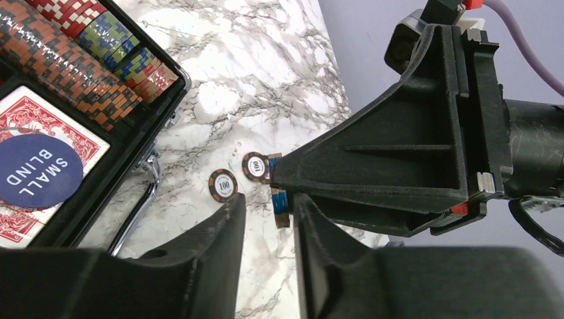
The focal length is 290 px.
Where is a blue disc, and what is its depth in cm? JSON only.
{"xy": [42, 173], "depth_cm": 18.1}
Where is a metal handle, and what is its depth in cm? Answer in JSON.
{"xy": [149, 164], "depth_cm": 24.2}
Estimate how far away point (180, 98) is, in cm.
27.1
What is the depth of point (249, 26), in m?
0.442
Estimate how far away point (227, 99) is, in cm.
37.0
